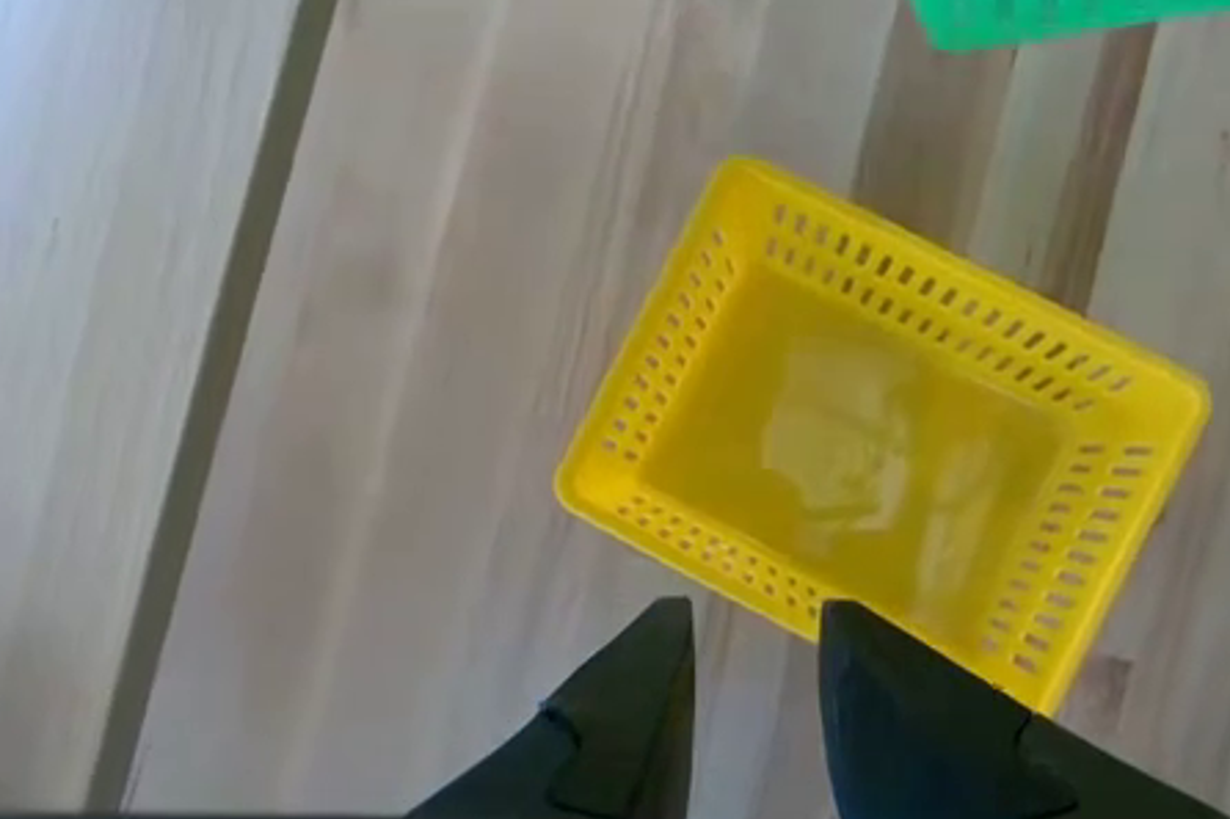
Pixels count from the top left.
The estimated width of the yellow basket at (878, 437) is 15.2 centimeters.
